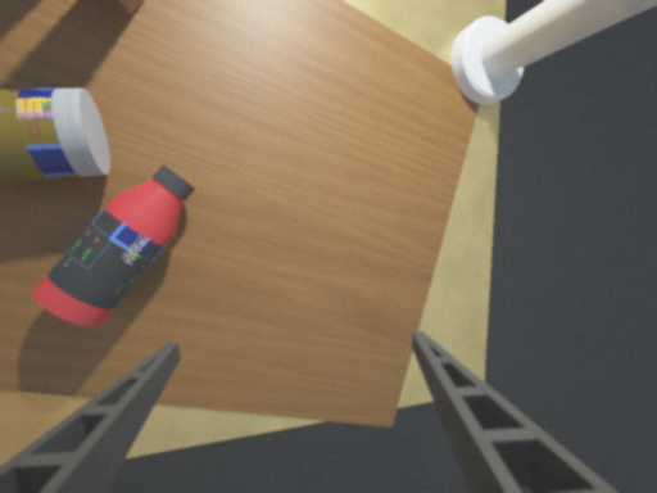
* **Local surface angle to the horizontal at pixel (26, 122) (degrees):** 1
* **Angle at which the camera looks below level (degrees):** 69
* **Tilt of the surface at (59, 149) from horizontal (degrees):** 33
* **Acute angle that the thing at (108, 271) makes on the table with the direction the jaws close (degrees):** 50
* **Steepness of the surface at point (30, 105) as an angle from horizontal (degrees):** 23
